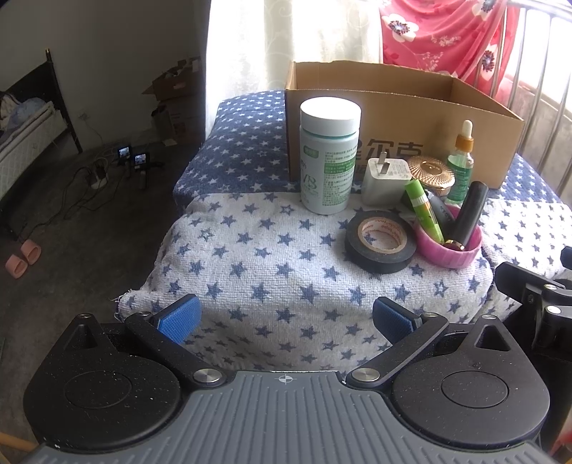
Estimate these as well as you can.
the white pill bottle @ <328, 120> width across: 0.048 meters.
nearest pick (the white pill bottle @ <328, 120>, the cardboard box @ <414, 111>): The white pill bottle.
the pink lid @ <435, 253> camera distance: 0.207 meters.
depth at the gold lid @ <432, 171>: 0.244 meters.
